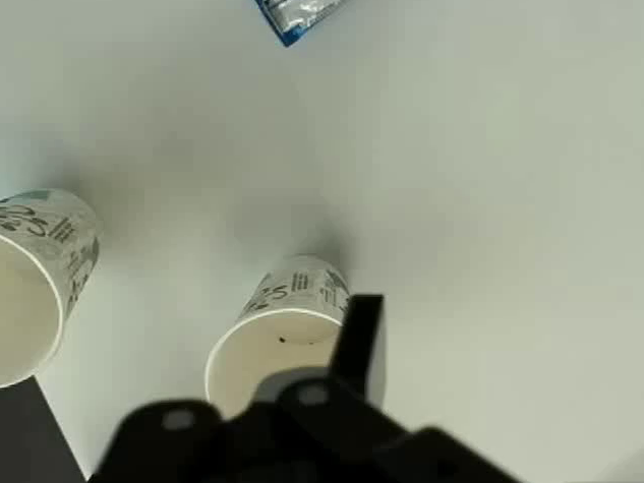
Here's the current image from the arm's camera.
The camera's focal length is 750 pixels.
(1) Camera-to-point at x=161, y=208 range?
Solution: 0.492 m.
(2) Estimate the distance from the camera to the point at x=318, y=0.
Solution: 0.428 m.
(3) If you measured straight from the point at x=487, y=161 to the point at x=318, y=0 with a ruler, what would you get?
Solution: 0.143 m.
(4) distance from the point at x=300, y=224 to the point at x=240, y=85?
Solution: 0.094 m.
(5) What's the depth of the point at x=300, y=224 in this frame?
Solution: 0.491 m.
